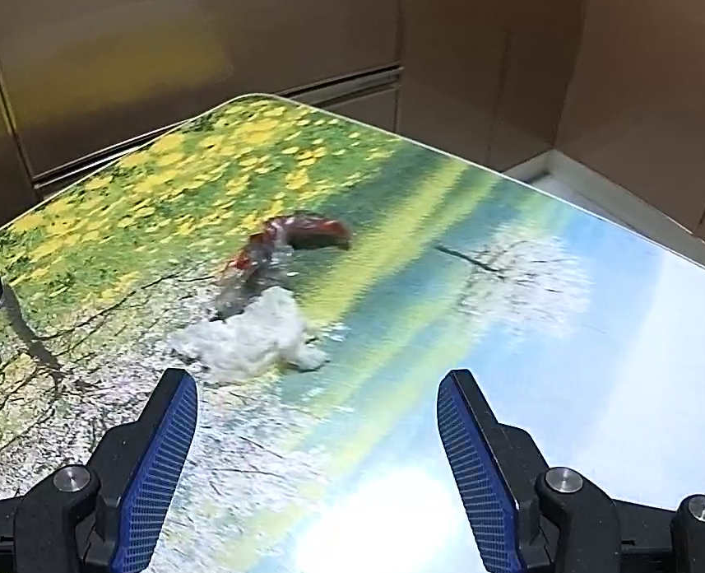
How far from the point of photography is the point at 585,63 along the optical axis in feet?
3.492

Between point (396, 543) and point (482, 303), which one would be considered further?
point (482, 303)

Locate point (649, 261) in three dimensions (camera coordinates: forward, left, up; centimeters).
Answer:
(38.1, -25.4, 1.7)

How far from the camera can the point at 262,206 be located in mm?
424

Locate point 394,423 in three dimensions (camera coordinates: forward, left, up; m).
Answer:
(0.282, -0.024, -0.078)

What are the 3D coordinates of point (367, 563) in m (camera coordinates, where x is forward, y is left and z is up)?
(0.223, -0.009, -0.136)

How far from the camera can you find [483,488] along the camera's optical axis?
0.288 feet

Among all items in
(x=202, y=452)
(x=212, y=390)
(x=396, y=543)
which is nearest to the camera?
(x=396, y=543)

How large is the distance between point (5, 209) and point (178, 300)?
1.123 feet

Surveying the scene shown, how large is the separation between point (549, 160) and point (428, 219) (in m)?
1.037

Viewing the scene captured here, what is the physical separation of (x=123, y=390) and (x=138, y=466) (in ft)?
0.766

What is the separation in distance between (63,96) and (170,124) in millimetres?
146

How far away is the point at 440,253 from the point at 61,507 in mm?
343

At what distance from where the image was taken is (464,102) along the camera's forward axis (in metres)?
0.925

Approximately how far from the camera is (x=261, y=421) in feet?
0.917

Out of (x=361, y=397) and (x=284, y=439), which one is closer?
(x=284, y=439)

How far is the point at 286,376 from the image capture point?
303 millimetres

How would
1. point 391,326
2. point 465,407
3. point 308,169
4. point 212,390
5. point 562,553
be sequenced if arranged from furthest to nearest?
point 308,169, point 391,326, point 212,390, point 465,407, point 562,553

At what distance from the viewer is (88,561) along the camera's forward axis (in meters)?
0.061

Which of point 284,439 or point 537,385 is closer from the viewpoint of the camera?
point 284,439

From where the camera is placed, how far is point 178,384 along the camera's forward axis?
0.110m

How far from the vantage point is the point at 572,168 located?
4.096 ft

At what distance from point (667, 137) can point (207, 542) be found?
1191mm
